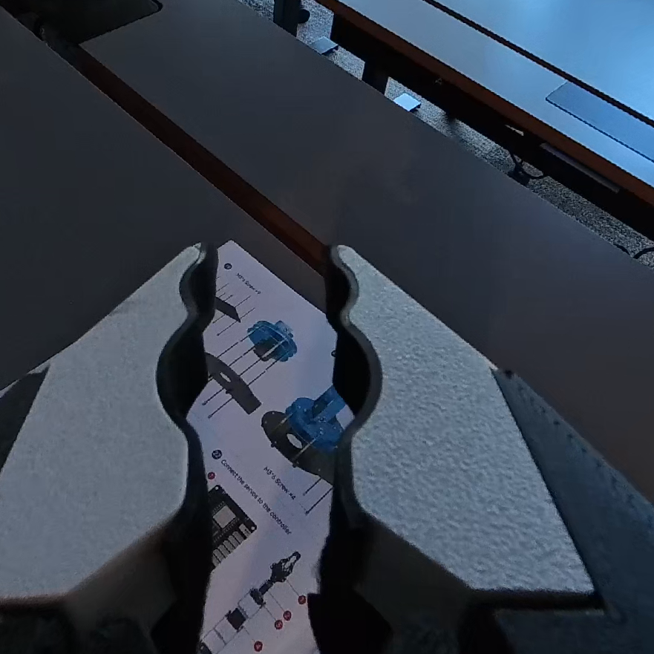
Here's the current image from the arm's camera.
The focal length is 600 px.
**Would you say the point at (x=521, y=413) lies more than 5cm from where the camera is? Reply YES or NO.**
YES

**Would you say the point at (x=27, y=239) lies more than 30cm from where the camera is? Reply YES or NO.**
YES

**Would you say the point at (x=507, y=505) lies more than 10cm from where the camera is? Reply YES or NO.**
NO

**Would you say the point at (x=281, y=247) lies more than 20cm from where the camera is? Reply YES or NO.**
YES

